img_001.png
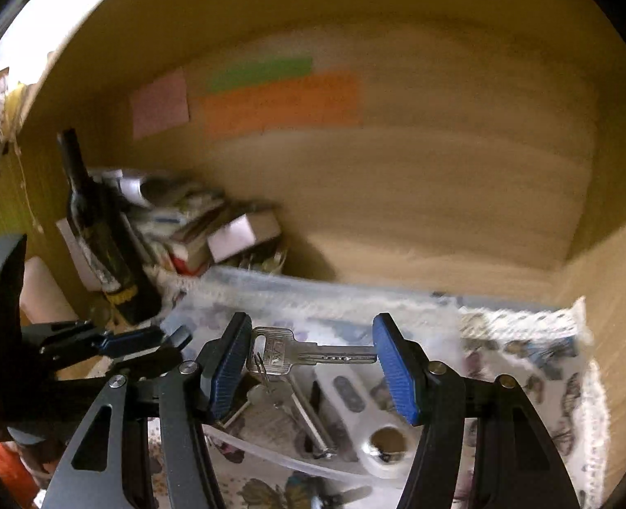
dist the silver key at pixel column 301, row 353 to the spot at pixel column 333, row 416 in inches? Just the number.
4.9
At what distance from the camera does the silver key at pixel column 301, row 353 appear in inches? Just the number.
4.4
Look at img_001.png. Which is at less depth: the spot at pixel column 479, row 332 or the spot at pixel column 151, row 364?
spot at pixel column 151, row 364
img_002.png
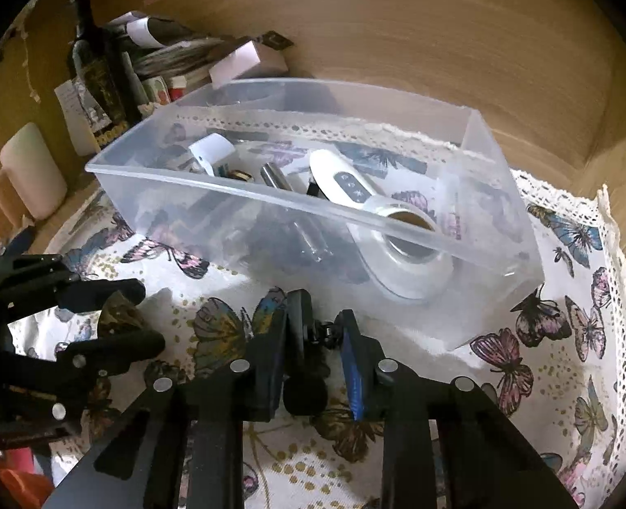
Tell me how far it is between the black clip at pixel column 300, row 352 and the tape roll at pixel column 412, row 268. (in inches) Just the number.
2.3
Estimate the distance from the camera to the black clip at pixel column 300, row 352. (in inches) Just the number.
4.2
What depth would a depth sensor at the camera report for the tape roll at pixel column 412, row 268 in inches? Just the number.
3.3
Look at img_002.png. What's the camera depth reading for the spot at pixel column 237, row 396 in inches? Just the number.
2.6
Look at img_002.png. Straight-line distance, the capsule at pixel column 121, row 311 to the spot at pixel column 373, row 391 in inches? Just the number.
4.9
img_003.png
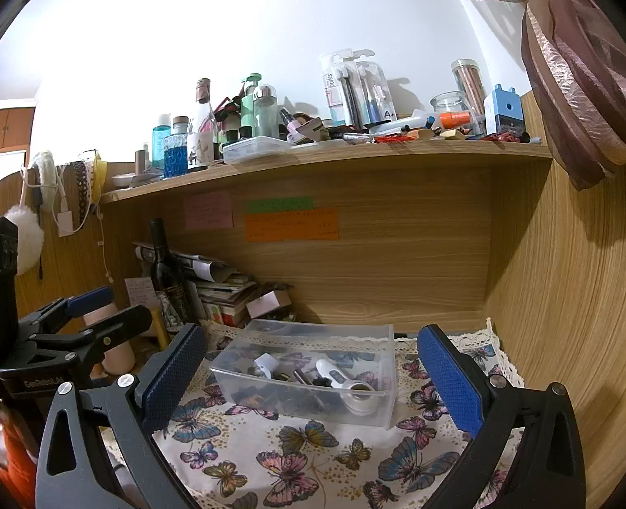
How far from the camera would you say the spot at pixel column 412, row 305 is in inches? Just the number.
19.6
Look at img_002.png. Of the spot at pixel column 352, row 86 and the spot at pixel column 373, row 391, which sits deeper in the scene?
spot at pixel column 352, row 86
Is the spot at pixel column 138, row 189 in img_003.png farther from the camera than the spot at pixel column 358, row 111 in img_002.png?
yep
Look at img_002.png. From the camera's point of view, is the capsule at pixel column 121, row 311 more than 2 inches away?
yep
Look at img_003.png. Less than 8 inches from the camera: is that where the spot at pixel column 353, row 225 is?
nope
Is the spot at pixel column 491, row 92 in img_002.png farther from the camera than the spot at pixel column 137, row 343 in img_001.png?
yep
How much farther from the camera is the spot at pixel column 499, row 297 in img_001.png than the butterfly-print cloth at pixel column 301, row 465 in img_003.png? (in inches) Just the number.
3.0
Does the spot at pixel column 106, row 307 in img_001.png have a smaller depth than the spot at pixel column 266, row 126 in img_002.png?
nope
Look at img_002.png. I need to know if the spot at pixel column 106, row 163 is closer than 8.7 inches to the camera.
yep
